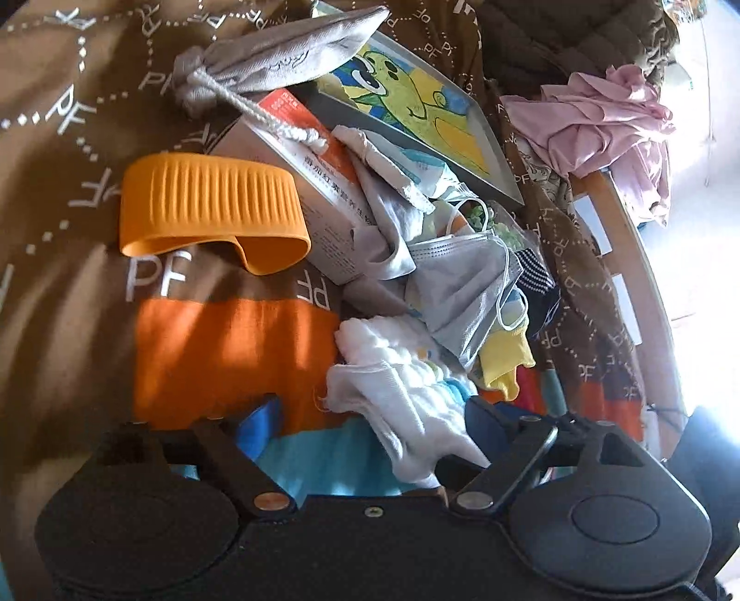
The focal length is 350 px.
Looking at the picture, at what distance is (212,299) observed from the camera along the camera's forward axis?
149 mm

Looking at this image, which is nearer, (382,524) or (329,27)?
(382,524)

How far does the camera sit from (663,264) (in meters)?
2.084

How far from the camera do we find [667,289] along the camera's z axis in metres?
2.053

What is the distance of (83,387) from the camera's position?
0.092 meters

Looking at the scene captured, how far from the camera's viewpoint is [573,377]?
39.4 cm

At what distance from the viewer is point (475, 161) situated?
47.9cm

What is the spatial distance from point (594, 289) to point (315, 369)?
0.442 m

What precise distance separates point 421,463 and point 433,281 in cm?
11.3

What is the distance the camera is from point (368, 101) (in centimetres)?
34.6

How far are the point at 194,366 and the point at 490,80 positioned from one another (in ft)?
2.828

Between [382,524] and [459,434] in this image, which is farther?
[459,434]

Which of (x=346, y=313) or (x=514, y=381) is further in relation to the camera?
(x=514, y=381)

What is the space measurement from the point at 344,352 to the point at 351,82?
0.329m

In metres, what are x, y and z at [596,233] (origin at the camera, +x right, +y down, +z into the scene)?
(0.451, -0.175, 0.585)

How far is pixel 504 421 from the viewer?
0.368 ft

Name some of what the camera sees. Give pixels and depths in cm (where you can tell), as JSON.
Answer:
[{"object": "cardboard box", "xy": [315, 204], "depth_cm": 18.8}, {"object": "pink garment", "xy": [601, 125], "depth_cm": 51.0}, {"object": "white muslin cloth", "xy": [398, 384], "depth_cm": 16.8}, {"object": "brown blanket", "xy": [70, 139]}, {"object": "grey drawstring pouch", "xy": [287, 60], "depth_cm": 16.7}, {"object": "orange ribbed silicone band", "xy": [208, 208]}]

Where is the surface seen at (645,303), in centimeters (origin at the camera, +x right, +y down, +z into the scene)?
(50.8, -2.9, 50.4)
